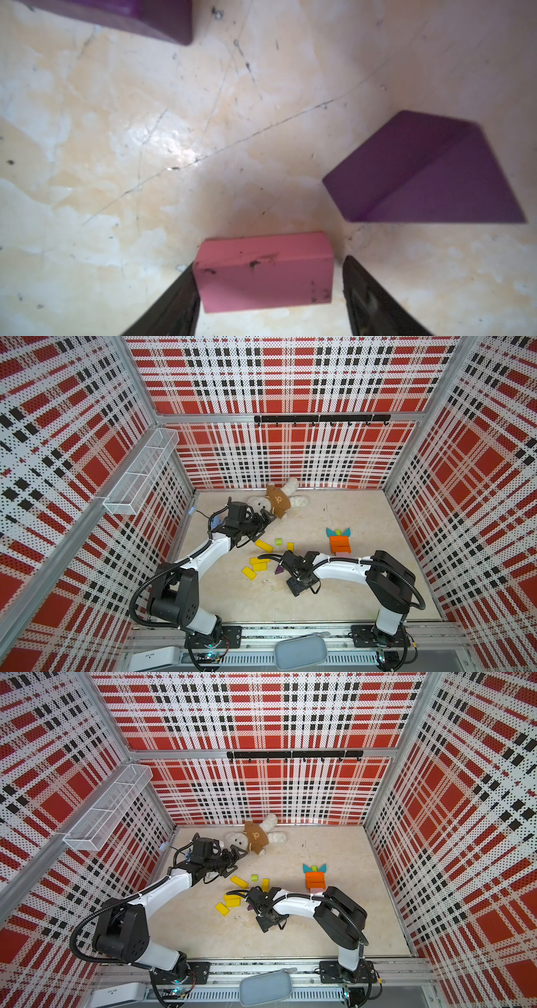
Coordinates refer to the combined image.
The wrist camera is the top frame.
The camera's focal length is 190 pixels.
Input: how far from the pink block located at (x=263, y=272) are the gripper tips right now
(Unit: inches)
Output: 0.8 in
